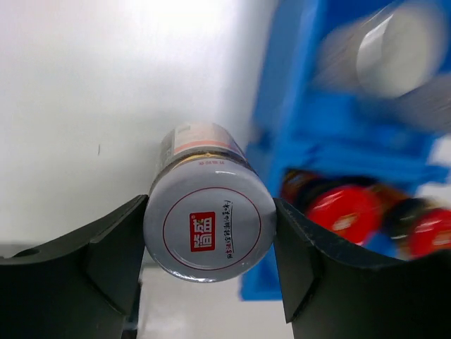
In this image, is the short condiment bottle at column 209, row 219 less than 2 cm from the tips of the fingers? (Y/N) N
